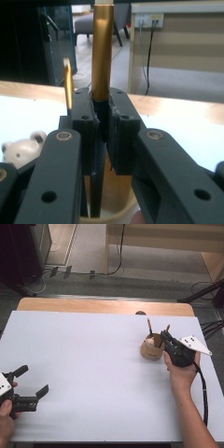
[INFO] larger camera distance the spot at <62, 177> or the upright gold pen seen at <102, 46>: upright gold pen seen at <102, 46>
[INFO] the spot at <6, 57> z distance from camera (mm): 1293
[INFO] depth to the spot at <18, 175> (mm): 58
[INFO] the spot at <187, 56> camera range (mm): 1382
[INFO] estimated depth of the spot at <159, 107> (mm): 373
